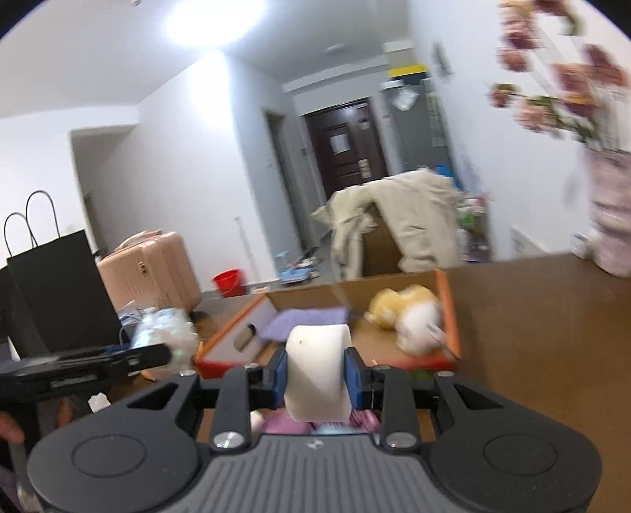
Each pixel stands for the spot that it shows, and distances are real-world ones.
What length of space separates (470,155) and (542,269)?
1752mm

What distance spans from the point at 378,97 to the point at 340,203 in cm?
383.6

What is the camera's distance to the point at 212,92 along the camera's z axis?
242.1 centimetres

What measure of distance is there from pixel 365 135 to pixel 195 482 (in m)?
4.877

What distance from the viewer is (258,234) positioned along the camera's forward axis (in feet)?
9.663

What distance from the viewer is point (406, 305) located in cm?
41.6

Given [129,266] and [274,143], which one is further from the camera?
[274,143]

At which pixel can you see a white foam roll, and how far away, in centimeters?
(318, 371), 13.0 centimeters

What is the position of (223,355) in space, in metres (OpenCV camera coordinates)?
(-0.141, 0.106, 0.421)

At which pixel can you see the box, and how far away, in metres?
[450, 316], 0.312 metres

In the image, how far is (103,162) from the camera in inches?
122.19

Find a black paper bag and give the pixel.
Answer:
(59,292)

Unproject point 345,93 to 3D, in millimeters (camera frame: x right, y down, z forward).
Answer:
(449, -3064, 3946)

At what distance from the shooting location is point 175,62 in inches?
84.58

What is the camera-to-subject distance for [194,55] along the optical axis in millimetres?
2175

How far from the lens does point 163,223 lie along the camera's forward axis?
3197 mm

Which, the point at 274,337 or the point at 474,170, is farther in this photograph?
the point at 474,170

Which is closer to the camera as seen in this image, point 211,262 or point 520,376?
point 520,376

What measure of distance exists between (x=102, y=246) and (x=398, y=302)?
4.824 metres

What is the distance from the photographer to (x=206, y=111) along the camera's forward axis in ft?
8.269
